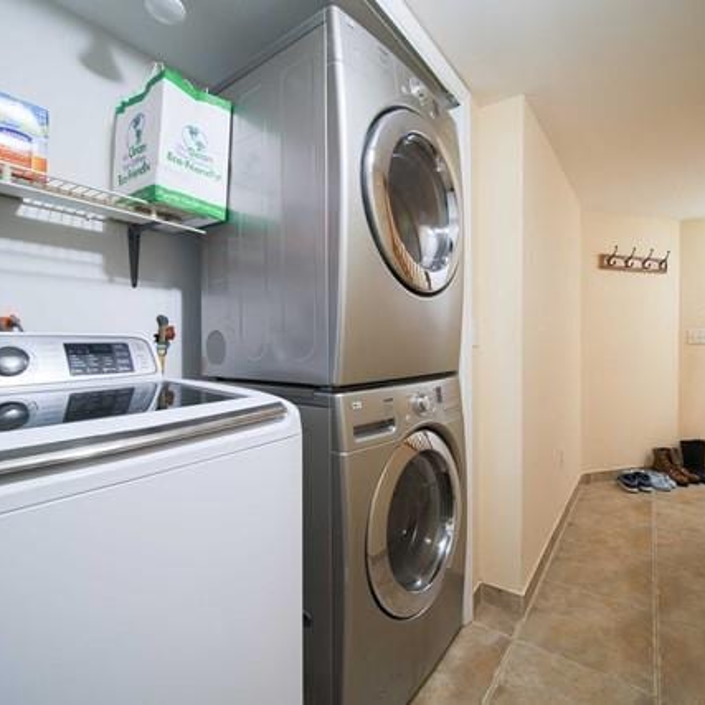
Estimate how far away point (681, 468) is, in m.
3.438
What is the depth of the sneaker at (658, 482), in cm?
317.3
